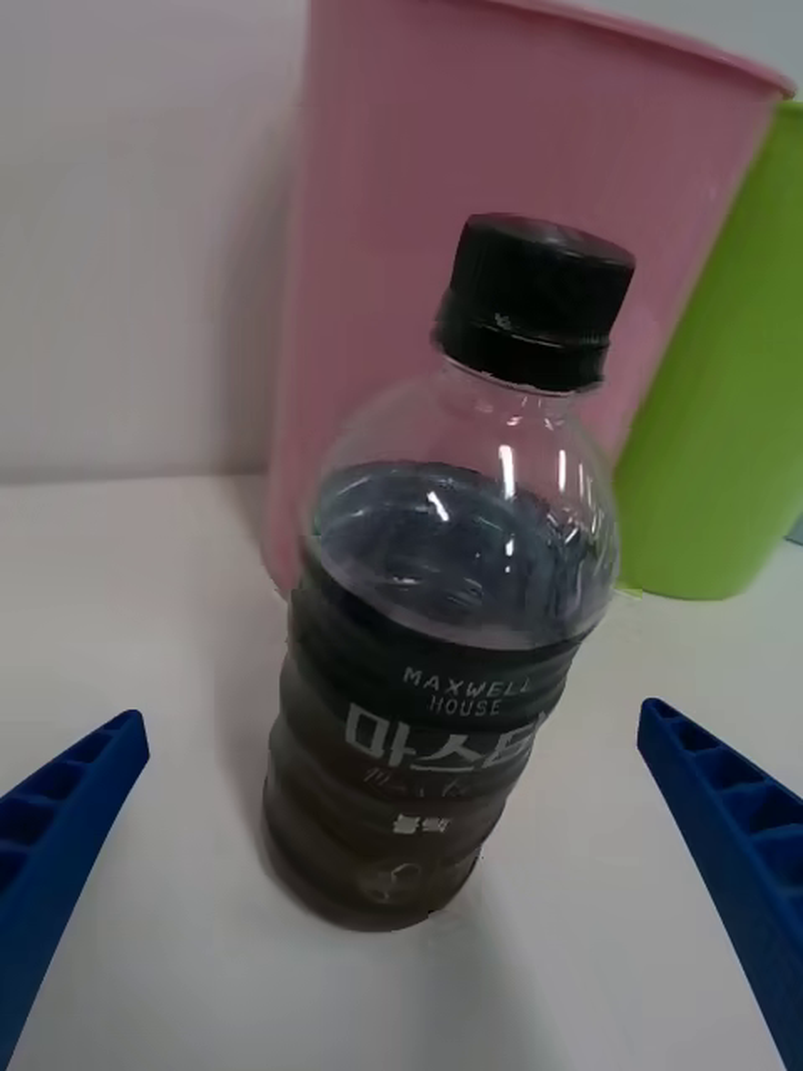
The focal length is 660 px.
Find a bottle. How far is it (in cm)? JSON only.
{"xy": [450, 571], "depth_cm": 11.7}
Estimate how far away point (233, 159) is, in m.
0.286
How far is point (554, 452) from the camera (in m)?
0.122
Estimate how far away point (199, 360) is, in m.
0.331
